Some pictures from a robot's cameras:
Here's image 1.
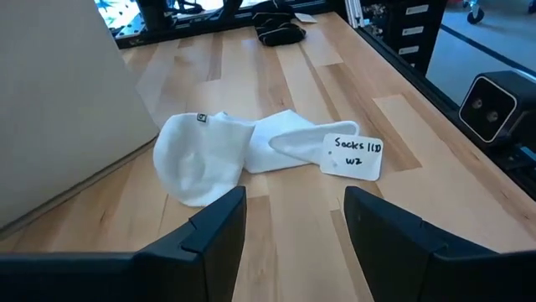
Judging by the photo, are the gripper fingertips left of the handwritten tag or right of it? left
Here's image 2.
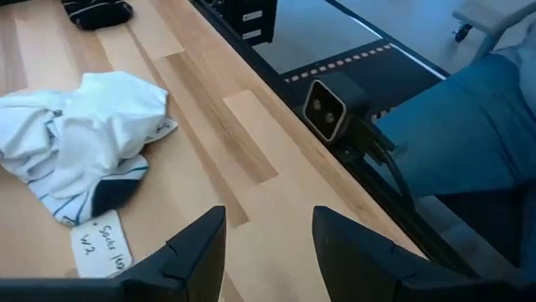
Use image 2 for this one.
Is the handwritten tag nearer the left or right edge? left
